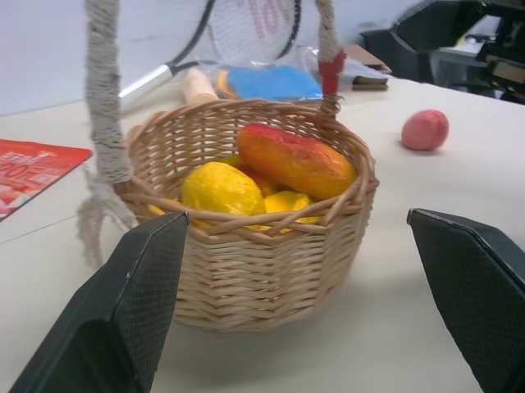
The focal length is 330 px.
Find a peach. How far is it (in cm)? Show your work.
Location: (426, 130)
Edges: (424, 110), (424, 151)
Size in the image = 151 − 110 = 41 px
Actual size ≈ 6.0 cm
Distance from the camera = focal length × actual size ÷ size in the image = 330 × 6.0 ÷ 41 = 48.3 cm
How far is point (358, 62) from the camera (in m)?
0.772
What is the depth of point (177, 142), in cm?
30.5
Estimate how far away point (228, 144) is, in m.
0.344
